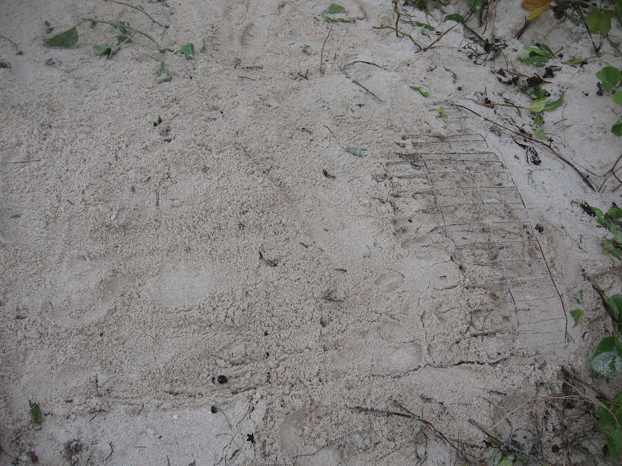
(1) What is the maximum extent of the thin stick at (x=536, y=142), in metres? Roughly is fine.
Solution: I'd put the thin stick at (x=536, y=142) at 0.36 m.
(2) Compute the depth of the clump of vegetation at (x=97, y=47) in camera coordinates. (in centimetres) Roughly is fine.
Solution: It's 97 cm away.
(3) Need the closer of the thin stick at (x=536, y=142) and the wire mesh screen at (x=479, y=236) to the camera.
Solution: Pretty sure it's the wire mesh screen.
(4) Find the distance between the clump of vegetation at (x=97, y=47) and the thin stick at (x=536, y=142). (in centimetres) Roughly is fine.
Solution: Best guess: 99 cm.
